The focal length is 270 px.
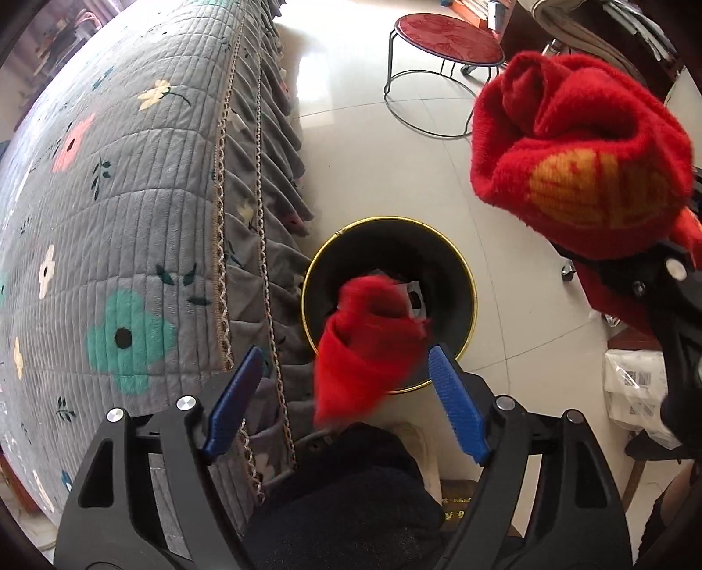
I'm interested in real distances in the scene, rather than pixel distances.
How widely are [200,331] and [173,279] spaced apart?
0.04m

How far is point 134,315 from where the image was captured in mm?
146

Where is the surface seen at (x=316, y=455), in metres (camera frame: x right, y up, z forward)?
(-0.034, -0.220, 0.287)

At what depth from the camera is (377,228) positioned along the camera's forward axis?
0.39 meters

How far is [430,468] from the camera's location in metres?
0.41

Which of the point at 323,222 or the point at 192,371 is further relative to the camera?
the point at 323,222

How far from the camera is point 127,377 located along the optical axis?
0.13 m

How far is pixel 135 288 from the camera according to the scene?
0.495ft

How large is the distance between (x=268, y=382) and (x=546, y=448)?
0.736 ft

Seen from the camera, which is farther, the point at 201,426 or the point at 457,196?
the point at 457,196

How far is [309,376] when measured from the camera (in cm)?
36.1

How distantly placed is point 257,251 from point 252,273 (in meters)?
0.04

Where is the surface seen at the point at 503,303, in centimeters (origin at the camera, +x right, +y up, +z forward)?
(39.1, -5.8, 58.0)

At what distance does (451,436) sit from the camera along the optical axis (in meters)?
0.53

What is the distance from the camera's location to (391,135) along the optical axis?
0.67m

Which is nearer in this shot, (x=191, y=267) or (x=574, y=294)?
(x=191, y=267)

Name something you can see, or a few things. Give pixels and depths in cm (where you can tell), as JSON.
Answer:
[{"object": "black bin", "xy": [456, 263], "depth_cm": 37.2}, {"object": "blurred red sock", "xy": [364, 346]}]

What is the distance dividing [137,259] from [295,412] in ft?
0.80
